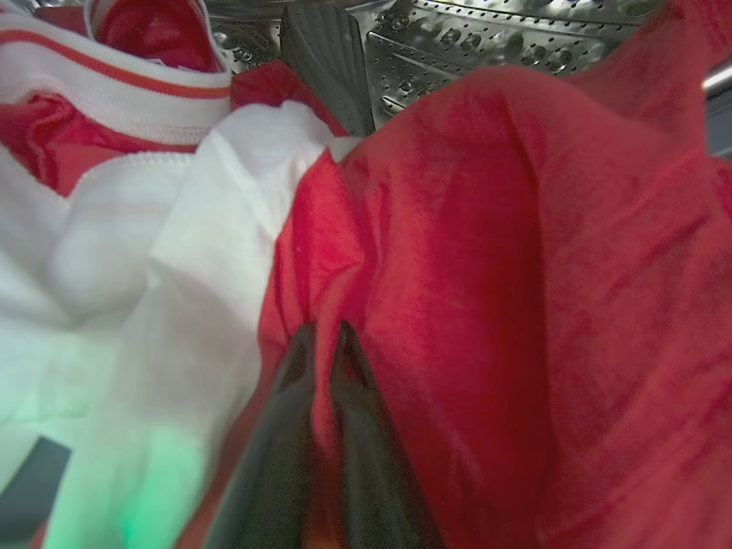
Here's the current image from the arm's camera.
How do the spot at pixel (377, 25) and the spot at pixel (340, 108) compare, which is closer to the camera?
the spot at pixel (340, 108)
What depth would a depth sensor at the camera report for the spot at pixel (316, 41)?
roughly 23.8 centimetres
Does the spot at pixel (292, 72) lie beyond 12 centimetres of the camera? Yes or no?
yes
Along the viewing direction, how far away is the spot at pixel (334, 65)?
roughly 23.4 centimetres
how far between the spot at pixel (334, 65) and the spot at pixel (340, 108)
roughly 3.8 centimetres
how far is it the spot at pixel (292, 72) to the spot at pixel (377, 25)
roughly 8.2 centimetres
